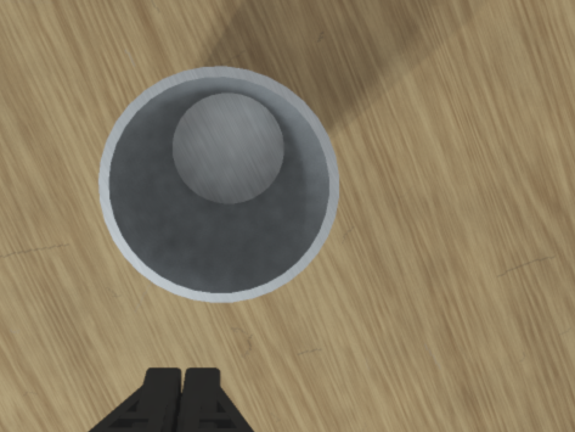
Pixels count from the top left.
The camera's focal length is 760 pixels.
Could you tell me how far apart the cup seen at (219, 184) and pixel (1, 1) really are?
4.3 inches
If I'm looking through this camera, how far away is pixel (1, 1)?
11.4 inches
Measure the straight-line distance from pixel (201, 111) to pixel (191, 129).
0.3 inches
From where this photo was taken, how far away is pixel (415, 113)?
12.1 inches
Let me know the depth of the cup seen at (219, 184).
12.1 inches
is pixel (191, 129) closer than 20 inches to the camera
yes
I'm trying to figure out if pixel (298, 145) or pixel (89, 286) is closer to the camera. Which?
pixel (298, 145)
